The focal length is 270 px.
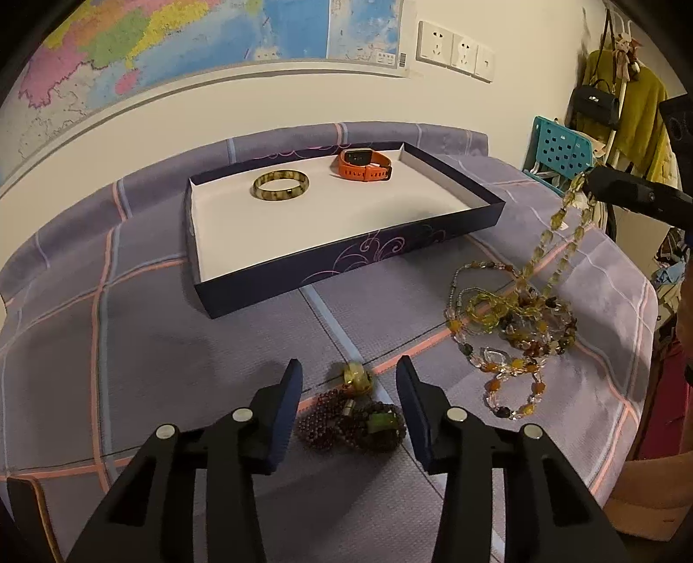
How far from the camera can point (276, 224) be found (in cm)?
22.4

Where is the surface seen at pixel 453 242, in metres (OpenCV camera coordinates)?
(0.099, -0.053, 0.228)

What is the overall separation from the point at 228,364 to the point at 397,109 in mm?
482

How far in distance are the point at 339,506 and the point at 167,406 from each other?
105 millimetres

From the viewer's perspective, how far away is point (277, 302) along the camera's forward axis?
16.9 centimetres

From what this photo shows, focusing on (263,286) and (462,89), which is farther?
(462,89)

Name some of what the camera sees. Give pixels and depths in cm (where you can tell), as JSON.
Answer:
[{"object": "box", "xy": [356, 260], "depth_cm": 18.8}, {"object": "beaded necklaces", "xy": [516, 315]}, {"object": "bangle", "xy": [280, 184]}, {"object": "bed cover", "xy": [151, 303], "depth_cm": 15.8}, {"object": "watch strap", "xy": [365, 171], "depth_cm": 28.0}]

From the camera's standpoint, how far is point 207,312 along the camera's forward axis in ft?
0.522

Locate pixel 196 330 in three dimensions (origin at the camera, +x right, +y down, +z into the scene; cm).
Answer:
(-9.6, 2.0, 14.9)

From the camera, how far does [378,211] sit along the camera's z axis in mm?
247

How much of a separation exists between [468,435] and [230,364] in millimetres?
126

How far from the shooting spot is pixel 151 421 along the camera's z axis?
0.106 meters

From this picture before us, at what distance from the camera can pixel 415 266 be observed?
0.661ft

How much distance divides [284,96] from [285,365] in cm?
36.2

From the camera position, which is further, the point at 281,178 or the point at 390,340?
the point at 281,178

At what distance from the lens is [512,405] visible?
0.127m

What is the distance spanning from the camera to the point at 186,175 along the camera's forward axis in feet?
0.906

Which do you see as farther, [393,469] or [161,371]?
[161,371]
